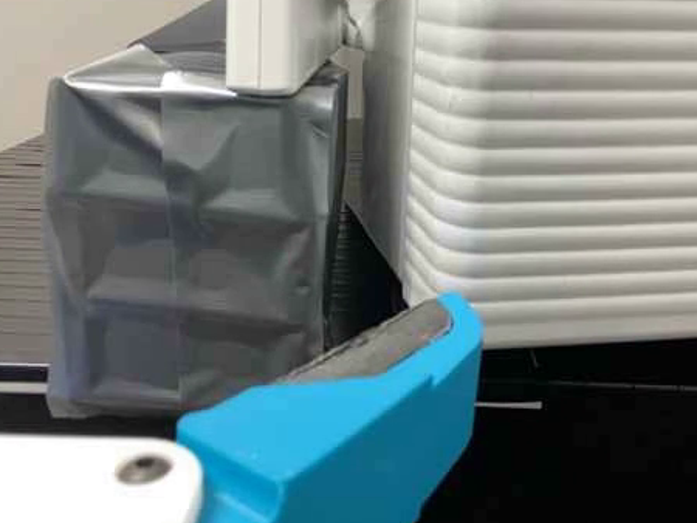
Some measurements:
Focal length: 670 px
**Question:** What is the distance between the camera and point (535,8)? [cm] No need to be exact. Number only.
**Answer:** 17

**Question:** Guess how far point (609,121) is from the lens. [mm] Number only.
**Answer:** 178

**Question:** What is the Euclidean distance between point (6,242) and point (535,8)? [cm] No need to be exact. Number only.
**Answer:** 33

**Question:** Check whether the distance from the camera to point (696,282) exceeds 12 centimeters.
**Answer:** yes

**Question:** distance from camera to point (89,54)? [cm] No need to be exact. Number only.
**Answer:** 70

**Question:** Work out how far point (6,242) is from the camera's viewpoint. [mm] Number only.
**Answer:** 391

